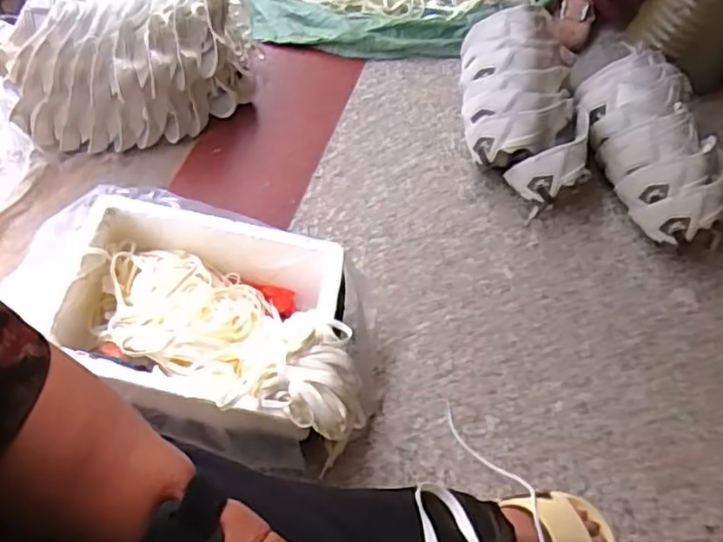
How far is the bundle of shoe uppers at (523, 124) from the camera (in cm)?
117.3
